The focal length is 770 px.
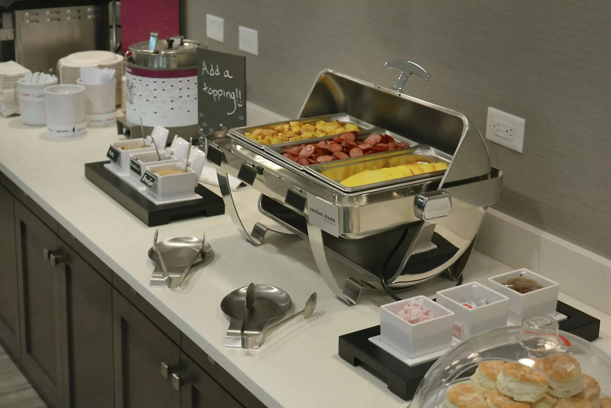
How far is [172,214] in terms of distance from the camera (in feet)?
5.88

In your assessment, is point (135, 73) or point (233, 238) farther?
point (135, 73)

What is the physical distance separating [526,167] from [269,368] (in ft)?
2.27

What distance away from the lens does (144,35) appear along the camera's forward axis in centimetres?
270

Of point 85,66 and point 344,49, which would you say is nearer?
point 344,49

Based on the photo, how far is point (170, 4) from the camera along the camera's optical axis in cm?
263

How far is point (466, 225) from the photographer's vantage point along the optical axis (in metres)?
1.42

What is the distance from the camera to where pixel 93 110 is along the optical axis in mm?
2510

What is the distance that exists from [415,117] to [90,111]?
131 centimetres

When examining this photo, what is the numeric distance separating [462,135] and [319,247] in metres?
0.32

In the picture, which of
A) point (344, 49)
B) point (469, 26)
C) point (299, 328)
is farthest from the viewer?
point (344, 49)

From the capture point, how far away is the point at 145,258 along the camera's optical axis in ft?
5.25

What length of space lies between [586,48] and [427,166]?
352mm

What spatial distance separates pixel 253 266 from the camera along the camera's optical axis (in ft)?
5.22

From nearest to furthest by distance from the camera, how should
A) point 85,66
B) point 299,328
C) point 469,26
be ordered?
point 299,328
point 469,26
point 85,66

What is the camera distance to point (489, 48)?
5.15ft

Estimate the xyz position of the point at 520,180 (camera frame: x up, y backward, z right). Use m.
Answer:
(0.05, -1.57, 0.44)

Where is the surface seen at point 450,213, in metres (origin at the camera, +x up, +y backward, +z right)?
(-0.02, -1.37, 0.26)

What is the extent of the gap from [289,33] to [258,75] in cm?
22

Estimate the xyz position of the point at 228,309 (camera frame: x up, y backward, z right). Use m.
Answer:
(-0.19, -1.36, -0.14)

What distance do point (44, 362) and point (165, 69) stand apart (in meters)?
0.92

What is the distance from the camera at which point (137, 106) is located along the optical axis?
7.48 feet
